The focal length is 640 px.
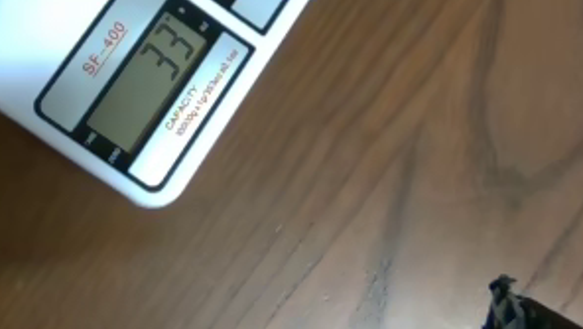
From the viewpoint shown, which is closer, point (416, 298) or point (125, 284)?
point (125, 284)

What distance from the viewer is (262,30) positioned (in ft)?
0.807

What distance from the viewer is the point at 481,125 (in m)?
0.279

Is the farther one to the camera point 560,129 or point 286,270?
point 560,129

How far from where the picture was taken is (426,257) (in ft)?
0.879

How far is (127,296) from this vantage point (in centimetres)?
23.9

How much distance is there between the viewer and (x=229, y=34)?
24.1cm

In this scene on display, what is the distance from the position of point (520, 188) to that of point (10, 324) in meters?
0.208

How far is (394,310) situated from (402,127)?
2.85 inches

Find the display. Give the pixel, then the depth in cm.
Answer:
(162, 77), 23.2 cm

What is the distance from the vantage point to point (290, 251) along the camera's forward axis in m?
0.255

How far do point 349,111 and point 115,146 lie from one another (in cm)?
9.7

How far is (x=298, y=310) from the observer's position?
0.254 meters

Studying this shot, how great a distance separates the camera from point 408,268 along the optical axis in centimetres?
26.6

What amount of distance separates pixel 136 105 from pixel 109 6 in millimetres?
38

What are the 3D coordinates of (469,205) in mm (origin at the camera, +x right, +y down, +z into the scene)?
(70, 16, 274)

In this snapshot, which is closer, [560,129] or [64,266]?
[64,266]

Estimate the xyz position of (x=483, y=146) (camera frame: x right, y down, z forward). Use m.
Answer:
(0.078, -0.008, 0.278)
